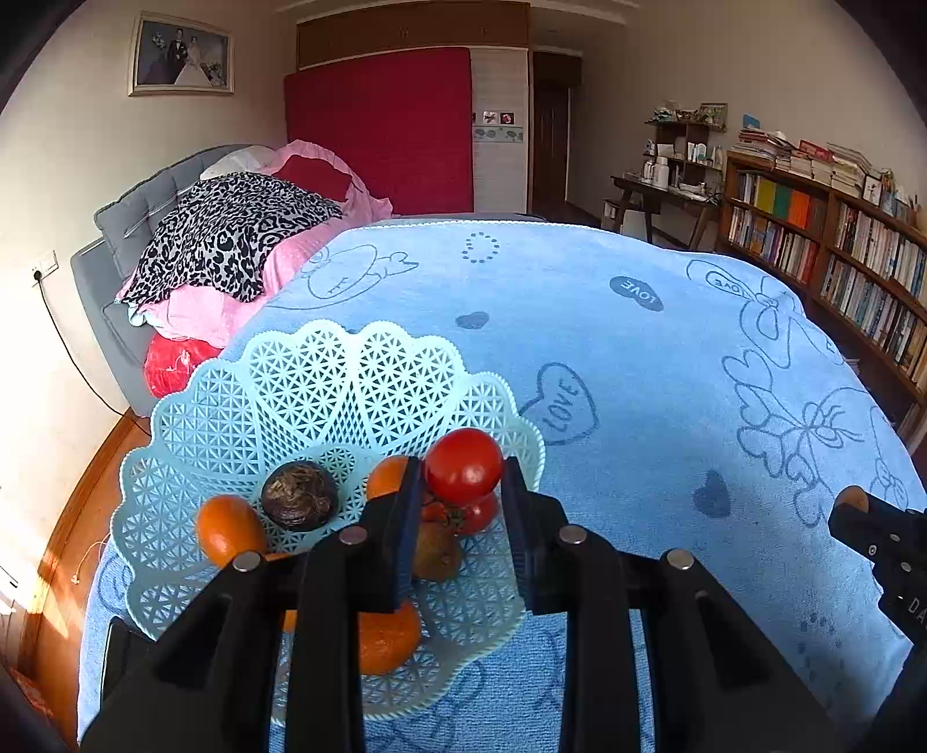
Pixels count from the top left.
Reading the image from its right edge, does the red tomato at [464, 461] come later than the dark round fruit at [300, 492]? no
If you traced a finger across the picture starting from its right side, would it hit the dark round fruit at [300, 492] after the red tomato at [464, 461]? yes
